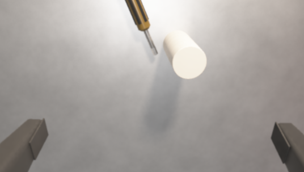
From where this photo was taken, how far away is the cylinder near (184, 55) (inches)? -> 11.3
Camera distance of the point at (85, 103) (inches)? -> 15.2
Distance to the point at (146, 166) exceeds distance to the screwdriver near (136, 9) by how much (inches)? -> 4.2
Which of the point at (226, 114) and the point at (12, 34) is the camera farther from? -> point at (226, 114)
